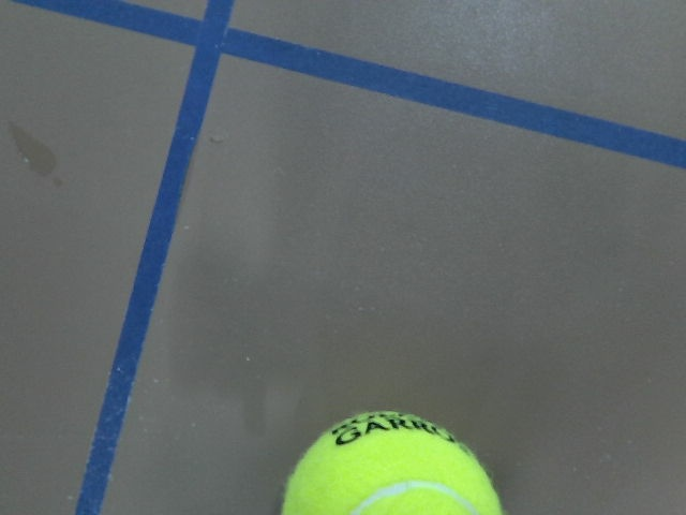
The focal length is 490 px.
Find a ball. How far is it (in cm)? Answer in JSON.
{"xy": [382, 461], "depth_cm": 14.1}
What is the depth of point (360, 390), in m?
0.192
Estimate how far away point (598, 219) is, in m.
0.185
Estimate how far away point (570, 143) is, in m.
0.185
